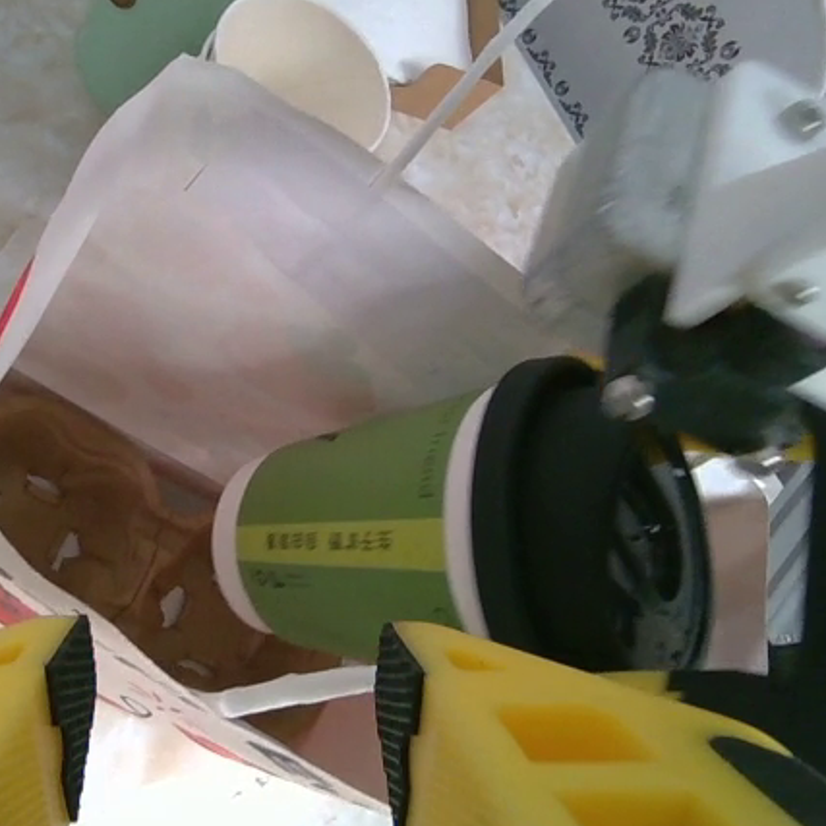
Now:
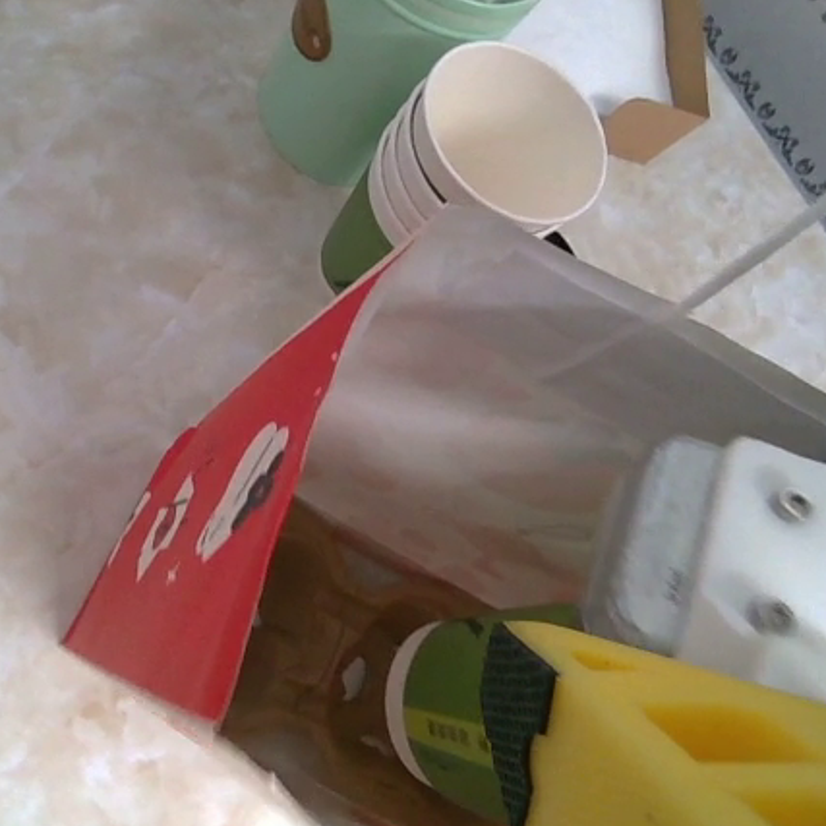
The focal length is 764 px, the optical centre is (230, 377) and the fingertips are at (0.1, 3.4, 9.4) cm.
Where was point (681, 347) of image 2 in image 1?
[406, 228]
